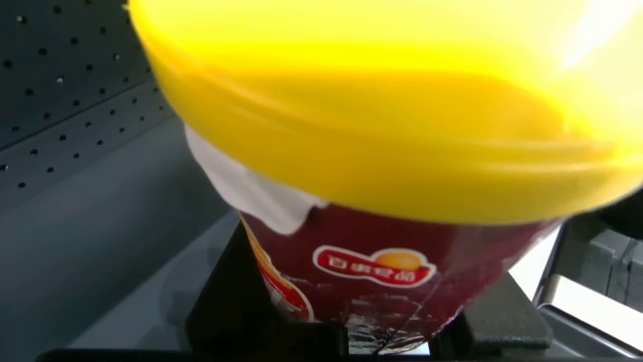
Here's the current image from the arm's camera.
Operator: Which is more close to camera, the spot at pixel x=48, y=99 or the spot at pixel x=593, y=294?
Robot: spot at pixel x=48, y=99
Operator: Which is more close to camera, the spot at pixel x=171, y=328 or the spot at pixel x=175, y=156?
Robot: spot at pixel x=171, y=328
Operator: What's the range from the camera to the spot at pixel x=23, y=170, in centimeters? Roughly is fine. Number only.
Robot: 28
